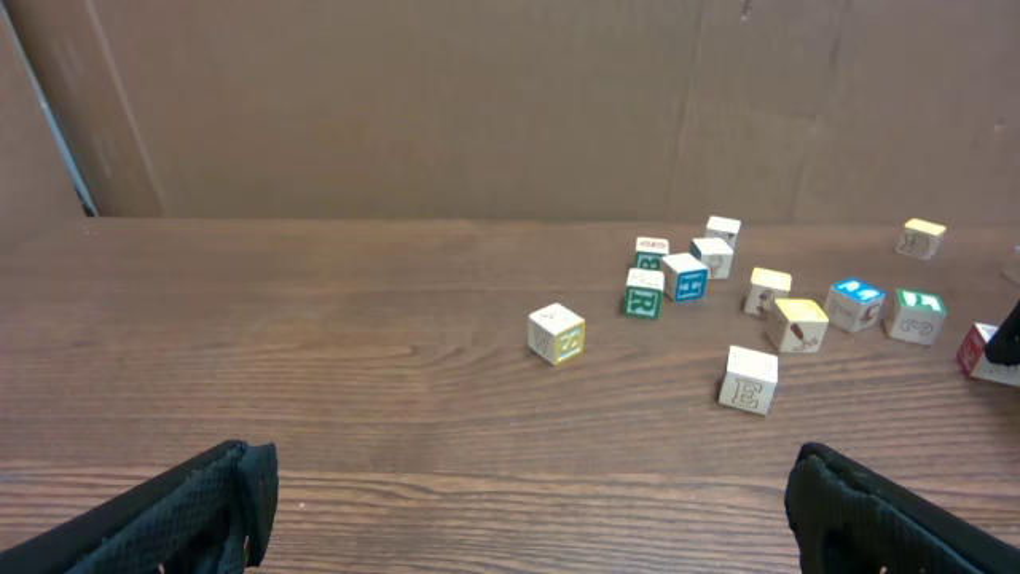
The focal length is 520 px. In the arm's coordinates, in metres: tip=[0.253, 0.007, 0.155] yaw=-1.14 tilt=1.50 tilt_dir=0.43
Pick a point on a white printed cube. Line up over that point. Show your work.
White printed cube: pixel (553, 324)
Where the gripper would land: below the image
Error right in the image ≈ 0.033 m
Error up in the image ≈ 0.251 m
Image right, in the arm's axes = (cos(yaw), sin(yaw)) = (cos(-1.14), sin(-1.14)) = (0.418, -0.909)
Image up, in the arm's axes = (-sin(yaw), cos(yaw)) = (0.909, 0.418)
Move = error right * image right + error up * image up = 0.033 * (0.418, -0.909) + 0.251 * (0.909, 0.418) = (0.242, 0.075) m
Goal = tip + move = (0.253, 0.007) + (0.242, 0.075) = (0.495, 0.082) m
Length of the move = sqrt(0.242^2 + 0.075^2) = 0.253 m
Lined up before the move (within 0.02 m)? 0.253 >= 0.02, so no
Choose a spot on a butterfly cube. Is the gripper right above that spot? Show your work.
Butterfly cube: pixel (855, 300)
Where the gripper would land: below the image
Error right in the image ≈ 0.275 m
Error up in the image ≈ 0.285 m
Image right, in the arm's axes = (cos(yaw), sin(yaw)) = (cos(-1.14), sin(-1.14)) = (0.418, -0.909)
Image up, in the arm's axes = (-sin(yaw), cos(yaw)) = (0.909, 0.418)
Move = error right * image right + error up * image up = 0.275 * (0.418, -0.909) + 0.285 * (0.909, 0.418) = (0.374, -0.131) m
Goal = tip + move = (0.253, 0.007) + (0.374, -0.131) = (0.627, -0.124) m
Length of the move = sqrt(0.374^2 + (-0.131)^2) = 0.396 m
Lined up (within 0.02 m)? 0.396 >= 0.02, so no
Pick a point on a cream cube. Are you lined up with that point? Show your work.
Cream cube: pixel (770, 281)
Where the gripper would land: below the image
Error right in the image ≈ 0.218 m
Error up in the image ≈ 0.312 m
Image right, in the arm's axes = (cos(yaw), sin(yaw)) = (cos(-1.14), sin(-1.14)) = (0.418, -0.909)
Image up, in the arm's axes = (-sin(yaw), cos(yaw)) = (0.909, 0.418)
Move = error right * image right + error up * image up = 0.218 * (0.418, -0.909) + 0.312 * (0.909, 0.418) = (0.375, -0.068) m
Goal = tip + move = (0.253, 0.007) + (0.375, -0.068) = (0.628, -0.061) m
Length of the move = sqrt(0.375^2 + (-0.068)^2) = 0.381 m
Lined up (within 0.02 m)? 0.381 >= 0.02, so no
